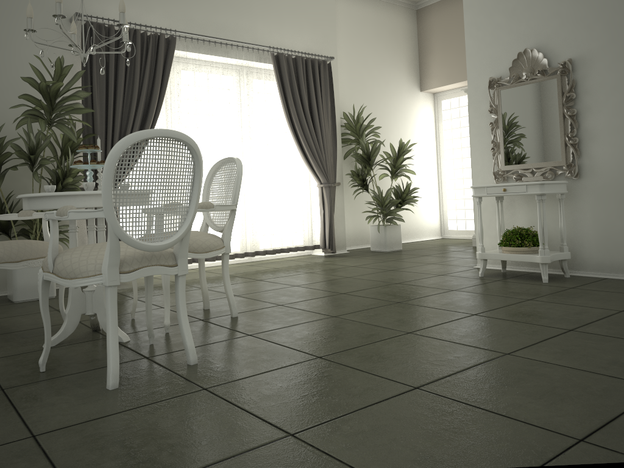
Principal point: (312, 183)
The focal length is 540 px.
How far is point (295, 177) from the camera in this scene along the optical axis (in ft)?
22.6

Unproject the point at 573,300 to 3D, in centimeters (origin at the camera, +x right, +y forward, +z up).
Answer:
(172, 354, -77)

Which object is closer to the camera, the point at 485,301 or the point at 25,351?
the point at 25,351

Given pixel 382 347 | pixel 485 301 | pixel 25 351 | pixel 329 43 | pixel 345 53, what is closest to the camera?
pixel 382 347

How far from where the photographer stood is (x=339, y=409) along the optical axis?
1865mm

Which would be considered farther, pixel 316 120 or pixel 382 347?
pixel 316 120

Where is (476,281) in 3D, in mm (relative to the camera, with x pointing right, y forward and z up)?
(1375, 4489, -818)

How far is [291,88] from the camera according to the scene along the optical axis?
6.79 meters

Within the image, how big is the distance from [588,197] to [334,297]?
7.60ft

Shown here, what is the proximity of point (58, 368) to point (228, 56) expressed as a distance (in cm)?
463

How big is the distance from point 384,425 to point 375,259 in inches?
188

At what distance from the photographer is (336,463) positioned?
148 centimetres

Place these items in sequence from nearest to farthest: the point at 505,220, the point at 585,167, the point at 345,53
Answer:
the point at 585,167, the point at 505,220, the point at 345,53

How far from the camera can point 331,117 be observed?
7.22m

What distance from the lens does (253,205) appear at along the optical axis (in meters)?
6.46

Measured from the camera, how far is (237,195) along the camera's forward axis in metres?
3.52

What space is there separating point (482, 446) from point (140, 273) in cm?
150

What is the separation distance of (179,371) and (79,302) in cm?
98

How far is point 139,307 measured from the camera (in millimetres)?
3981

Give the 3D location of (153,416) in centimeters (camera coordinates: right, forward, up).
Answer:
(-55, 187, -81)

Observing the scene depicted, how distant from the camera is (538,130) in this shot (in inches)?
187

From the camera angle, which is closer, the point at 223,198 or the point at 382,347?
the point at 382,347

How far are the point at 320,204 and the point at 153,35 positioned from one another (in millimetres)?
2858
